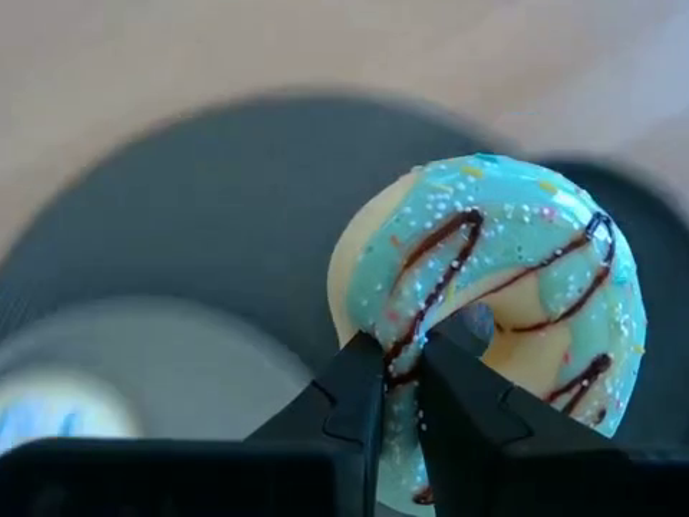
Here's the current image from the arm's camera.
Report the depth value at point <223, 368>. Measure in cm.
around 22.2 cm
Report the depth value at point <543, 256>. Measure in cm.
around 10.4 cm
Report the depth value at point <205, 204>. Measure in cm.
around 22.7 cm
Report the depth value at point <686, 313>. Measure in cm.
around 25.9 cm
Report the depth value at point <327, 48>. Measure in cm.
around 23.6 cm
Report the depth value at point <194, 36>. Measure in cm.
around 22.5 cm
